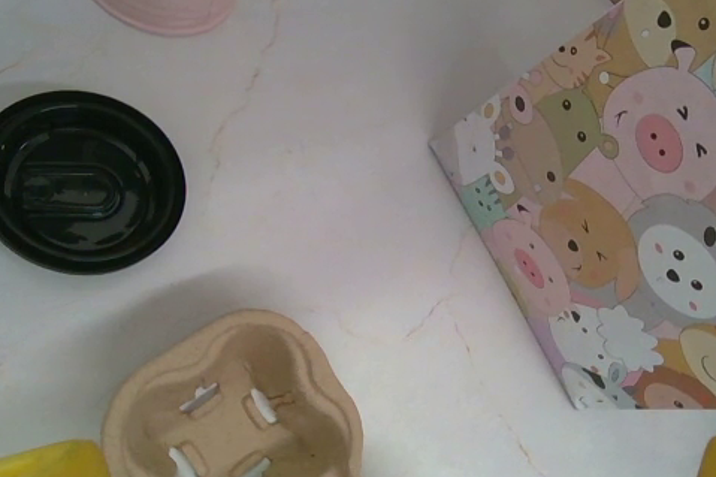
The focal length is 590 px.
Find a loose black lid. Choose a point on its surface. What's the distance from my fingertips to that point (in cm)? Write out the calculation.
Where the fingertips would meet: pixel (402, 469), depth ≈ 9.4 cm
Loose black lid: pixel (79, 181), depth ≈ 28.5 cm
Ahead = object depth − fingertip depth = 28.5 − 9.4 = 19.1 cm
Right of the fingertips ≈ -15.4 cm
Down from the fingertips ≈ -6.8 cm
Total distance = √(ahead² + right² + down²) = √(19.1² + (-15.4)² + (-6.8)²) = 25.5 cm
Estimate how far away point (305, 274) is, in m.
0.337
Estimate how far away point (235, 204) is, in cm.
32.8
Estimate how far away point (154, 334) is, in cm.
29.3
